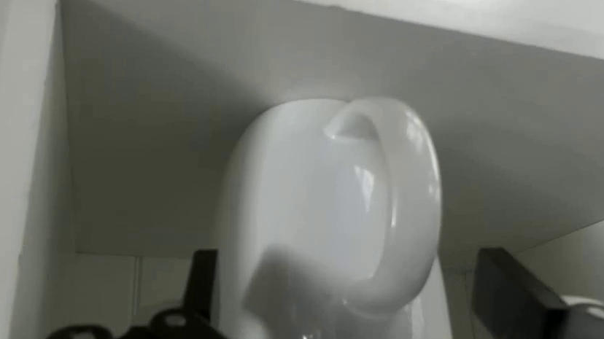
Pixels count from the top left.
> How much is the distance from the point at x=354, y=12 to the point at x=492, y=272 in inches? Roughly is fine.
About 4 inches
> Which is nearer in depth, the point at x=492, y=272 or the point at x=484, y=113?
The point at x=492, y=272
> Estimate how far from the lens the point at x=354, y=12 is. I need it in inches. Roughly is fine.
About 7 inches
> nearer the camera? the point at x=448, y=20 or the point at x=13, y=28
The point at x=13, y=28
> Please estimate how far the point at x=267, y=331 lies from the point at x=13, y=28. I need it in inches. Roughly is fine.
About 5 inches
